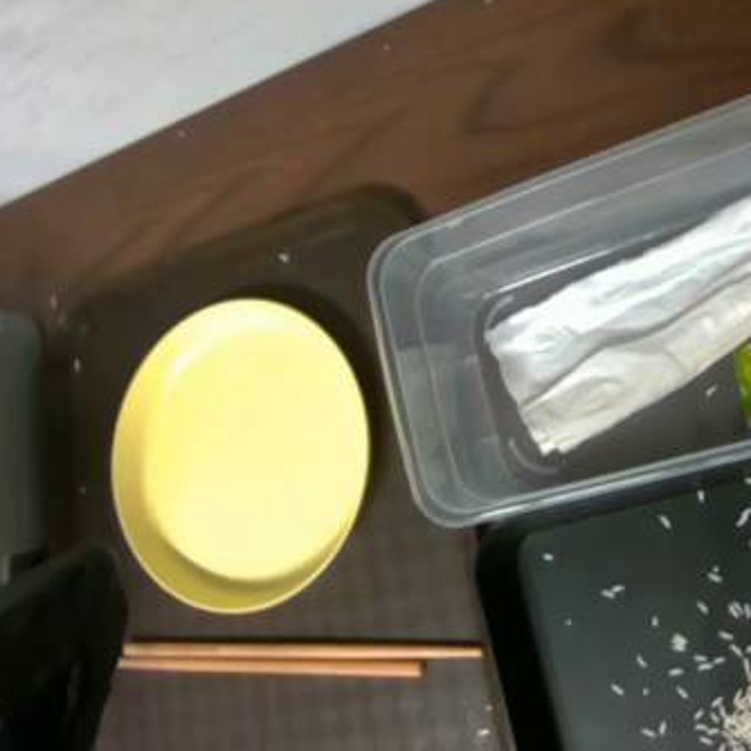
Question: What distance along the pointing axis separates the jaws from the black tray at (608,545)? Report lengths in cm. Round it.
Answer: about 23 cm

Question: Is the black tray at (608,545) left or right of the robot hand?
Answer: right

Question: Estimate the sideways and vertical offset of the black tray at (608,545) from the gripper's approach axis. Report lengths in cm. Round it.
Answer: right: 7 cm, down: 18 cm

